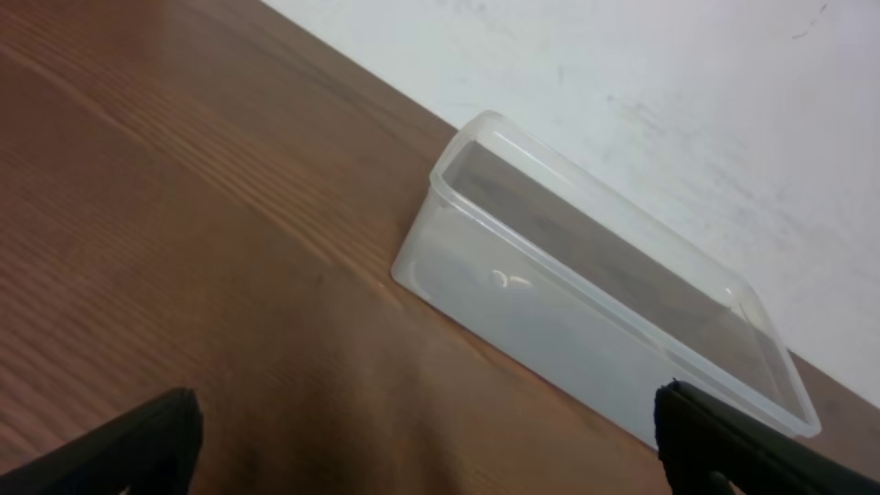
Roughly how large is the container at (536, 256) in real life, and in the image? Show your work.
Actual span ≈ 29.6 cm
Opposite edges: (430, 187), (809, 435)
Span in pixels = √((809 - 430)² + (435 - 187)²) = 453 px
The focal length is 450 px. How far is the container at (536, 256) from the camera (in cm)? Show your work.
Distance from the camera = focal length × actual span / span in pixels = 450 × 29.6 / 453 = 29.4 cm
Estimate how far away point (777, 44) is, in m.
0.46
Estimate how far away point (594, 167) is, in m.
0.57
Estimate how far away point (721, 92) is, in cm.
49.5
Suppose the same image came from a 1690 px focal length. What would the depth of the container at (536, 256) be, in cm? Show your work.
Distance from the camera = focal length × actual span / span in pixels = 1690 × 29.6 / 453 = 110.4 cm
